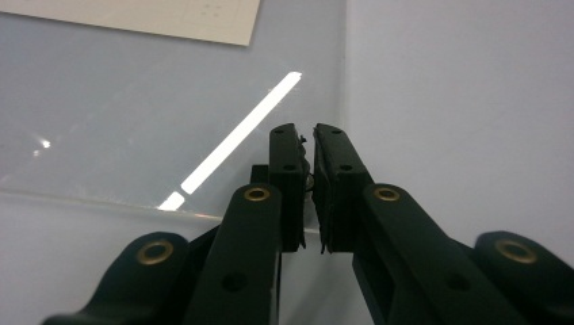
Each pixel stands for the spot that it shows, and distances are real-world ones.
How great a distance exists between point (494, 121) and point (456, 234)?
6.2 cm

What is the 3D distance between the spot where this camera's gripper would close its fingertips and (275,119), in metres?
0.026

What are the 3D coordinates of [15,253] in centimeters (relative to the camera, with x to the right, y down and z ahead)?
(-9.0, 3.0, 9.7)

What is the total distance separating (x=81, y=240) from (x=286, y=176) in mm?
77

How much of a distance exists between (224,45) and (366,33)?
7.5 centimetres

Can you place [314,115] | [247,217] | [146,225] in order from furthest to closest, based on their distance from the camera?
[314,115], [146,225], [247,217]

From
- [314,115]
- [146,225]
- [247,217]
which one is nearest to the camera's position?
[247,217]

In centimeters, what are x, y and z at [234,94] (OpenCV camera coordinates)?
(-2.4, -3.1, 13.2)

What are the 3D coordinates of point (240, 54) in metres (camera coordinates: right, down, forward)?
(-0.023, -0.053, 0.143)

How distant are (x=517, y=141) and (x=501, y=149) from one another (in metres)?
0.010

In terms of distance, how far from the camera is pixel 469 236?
110 millimetres

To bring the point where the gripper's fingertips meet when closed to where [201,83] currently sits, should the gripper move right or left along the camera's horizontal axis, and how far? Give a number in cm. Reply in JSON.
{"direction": "left", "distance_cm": 4.4}

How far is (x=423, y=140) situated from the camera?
0.128 metres

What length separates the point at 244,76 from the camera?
0.137 m

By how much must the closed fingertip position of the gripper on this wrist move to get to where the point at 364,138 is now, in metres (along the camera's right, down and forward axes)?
(0.029, -0.006, 0.018)

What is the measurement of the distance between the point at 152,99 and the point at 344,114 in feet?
0.279

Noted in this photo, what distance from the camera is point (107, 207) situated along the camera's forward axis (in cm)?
10.6

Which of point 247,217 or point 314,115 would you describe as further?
point 314,115

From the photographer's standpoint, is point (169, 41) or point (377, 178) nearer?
point (377, 178)

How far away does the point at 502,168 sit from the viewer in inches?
4.89

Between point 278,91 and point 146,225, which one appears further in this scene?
point 278,91

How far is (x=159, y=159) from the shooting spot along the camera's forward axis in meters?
0.116

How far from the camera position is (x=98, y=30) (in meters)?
0.146

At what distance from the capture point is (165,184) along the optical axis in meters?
0.111

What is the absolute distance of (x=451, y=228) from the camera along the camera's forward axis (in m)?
0.111

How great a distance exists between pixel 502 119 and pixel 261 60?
0.117 m

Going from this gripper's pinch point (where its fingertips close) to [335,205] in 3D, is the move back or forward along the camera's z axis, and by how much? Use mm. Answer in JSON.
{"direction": "back", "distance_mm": 26}
